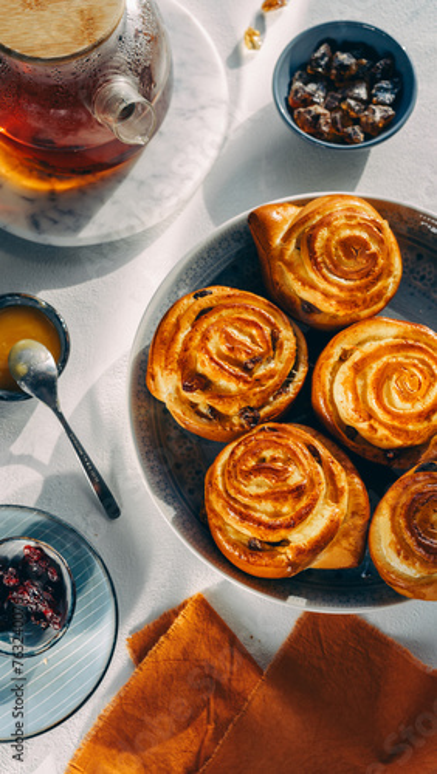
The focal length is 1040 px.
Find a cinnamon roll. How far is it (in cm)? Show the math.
Pixel: (285, 502)
Endpoints: (208, 471), (364, 534)
Span in the image = √((364 − 208)² + (534 − 471)²) = 168 px
Actual span ≈ 9.1 cm
Distance = focal length × actual span ÷ span in the image = 1040 × 9.1 ÷ 168 = 56.3 cm
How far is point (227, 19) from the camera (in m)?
0.665
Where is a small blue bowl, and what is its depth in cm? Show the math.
Pixel: (344, 39)
Endpoints: (276, 62), (416, 85)
Span in the image = √((416 − 276)² + (85 − 62)²) = 142 px
Actual span ≈ 8.5 cm
Distance = focal length × actual span ÷ span in the image = 1040 × 8.5 ÷ 142 = 62.3 cm
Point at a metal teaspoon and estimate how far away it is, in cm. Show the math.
Pixel: (45, 390)
Endpoints: (19, 341), (116, 517)
Span in the image = √((116 − 19)² + (517 − 341)²) = 201 px
Actual span ≈ 11.9 cm
Distance = focal length × actual span ÷ span in the image = 1040 × 11.9 ÷ 201 = 61.6 cm
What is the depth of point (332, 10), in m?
0.668
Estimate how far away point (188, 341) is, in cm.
57.5
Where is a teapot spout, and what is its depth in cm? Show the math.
Pixel: (124, 110)
Endpoints: (103, 84), (147, 141)
Span in the image = √((147 − 103)² + (141 − 84)²) = 72 px
Actual span ≈ 3.8 cm
Distance = focal length × actual span ÷ span in the image = 1040 × 3.8 ÷ 72 = 54.9 cm
